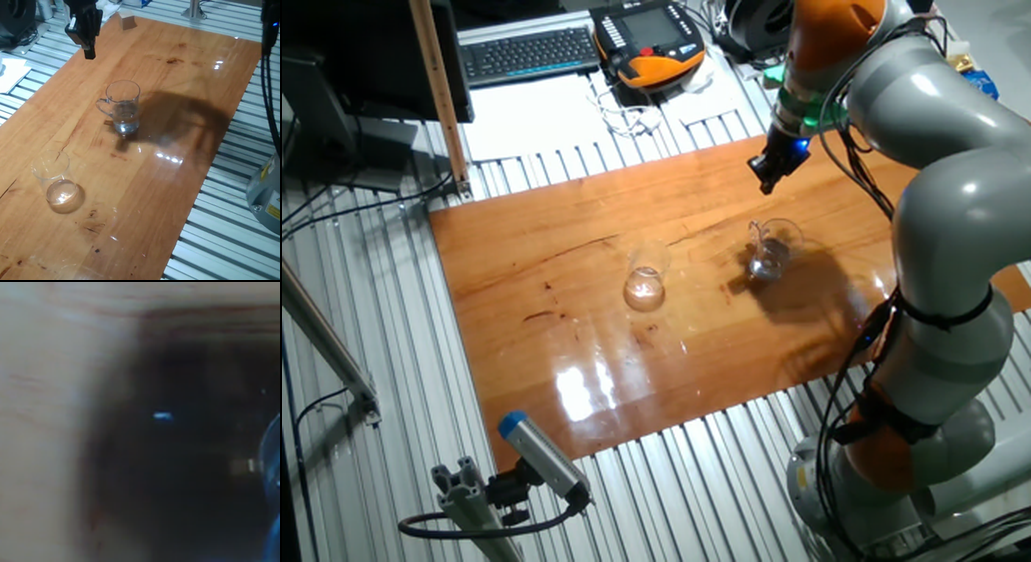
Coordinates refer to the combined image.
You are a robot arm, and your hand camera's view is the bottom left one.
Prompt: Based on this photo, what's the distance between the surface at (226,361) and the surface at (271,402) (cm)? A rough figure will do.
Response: 3cm

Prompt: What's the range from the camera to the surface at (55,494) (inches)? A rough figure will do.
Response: 18in

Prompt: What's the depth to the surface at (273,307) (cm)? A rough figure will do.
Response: 41cm

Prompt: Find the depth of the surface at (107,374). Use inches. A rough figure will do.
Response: 17in

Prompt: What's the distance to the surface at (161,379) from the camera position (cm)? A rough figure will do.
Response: 43cm

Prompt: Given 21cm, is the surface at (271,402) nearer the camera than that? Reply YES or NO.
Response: NO

